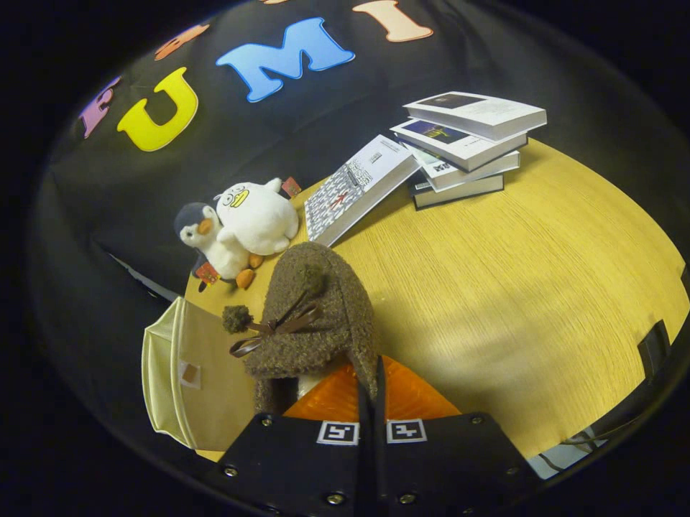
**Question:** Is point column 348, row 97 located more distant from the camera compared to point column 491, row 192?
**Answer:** yes

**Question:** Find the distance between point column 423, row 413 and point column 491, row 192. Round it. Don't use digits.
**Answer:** thirty-nine centimetres

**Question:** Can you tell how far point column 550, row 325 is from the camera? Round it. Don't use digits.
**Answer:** nineteen centimetres

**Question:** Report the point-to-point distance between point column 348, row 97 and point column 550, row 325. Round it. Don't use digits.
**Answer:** eighty-one centimetres

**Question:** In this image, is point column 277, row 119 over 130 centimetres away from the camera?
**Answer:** no

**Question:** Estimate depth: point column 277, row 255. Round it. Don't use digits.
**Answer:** fifty-two centimetres

